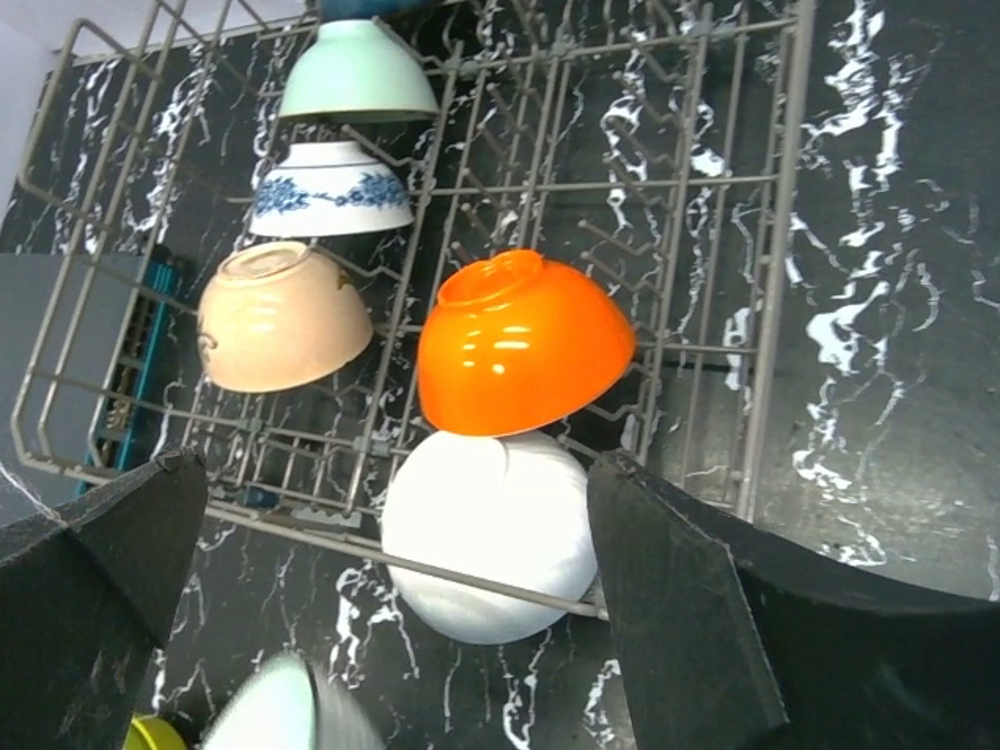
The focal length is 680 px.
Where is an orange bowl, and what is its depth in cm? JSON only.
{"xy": [525, 352], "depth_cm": 31.7}
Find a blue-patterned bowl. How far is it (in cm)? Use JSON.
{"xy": [330, 192], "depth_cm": 44.0}
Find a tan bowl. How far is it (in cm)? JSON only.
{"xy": [285, 321], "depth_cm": 40.8}
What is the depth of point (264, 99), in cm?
65.6
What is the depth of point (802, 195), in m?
0.42
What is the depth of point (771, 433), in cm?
40.1
